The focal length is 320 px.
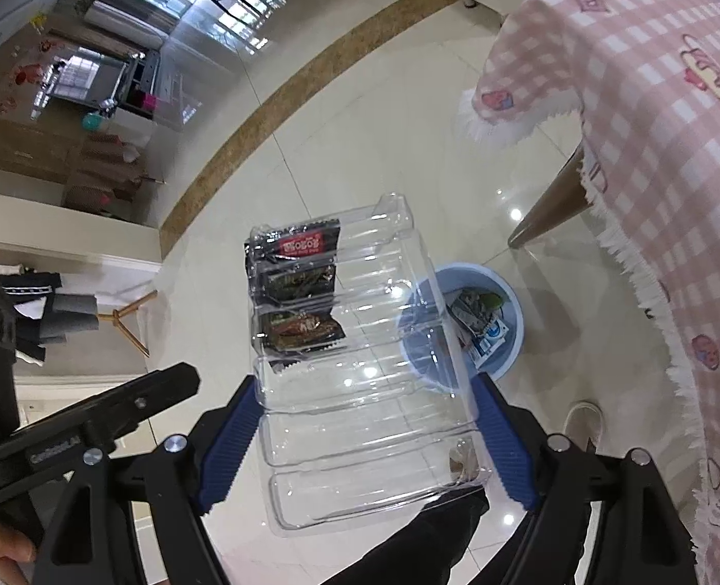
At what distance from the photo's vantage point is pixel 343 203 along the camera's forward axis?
1.014 metres

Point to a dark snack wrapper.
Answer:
(295, 289)

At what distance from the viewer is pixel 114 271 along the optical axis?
1.412m

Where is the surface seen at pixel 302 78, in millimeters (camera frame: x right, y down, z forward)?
(-273, -998, 1212)

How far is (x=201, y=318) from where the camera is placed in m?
1.358

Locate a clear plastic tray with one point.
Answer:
(356, 362)

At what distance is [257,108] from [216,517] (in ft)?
7.138

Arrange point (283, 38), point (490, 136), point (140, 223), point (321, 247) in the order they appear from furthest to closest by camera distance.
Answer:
point (140, 223), point (283, 38), point (490, 136), point (321, 247)

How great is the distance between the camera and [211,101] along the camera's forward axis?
1.644 m

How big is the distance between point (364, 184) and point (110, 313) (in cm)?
189.2

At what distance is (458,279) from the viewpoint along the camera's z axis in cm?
65.5

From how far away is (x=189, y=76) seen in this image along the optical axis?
201.6 centimetres

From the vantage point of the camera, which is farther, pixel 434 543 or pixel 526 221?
pixel 526 221

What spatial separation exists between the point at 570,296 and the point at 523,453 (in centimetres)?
76.7

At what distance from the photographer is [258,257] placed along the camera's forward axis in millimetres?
152

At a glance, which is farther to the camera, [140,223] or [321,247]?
[140,223]

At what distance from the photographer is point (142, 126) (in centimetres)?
207.7

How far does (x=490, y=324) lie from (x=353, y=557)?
3.245 feet

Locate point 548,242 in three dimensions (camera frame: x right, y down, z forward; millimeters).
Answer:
(482, -129, 700)
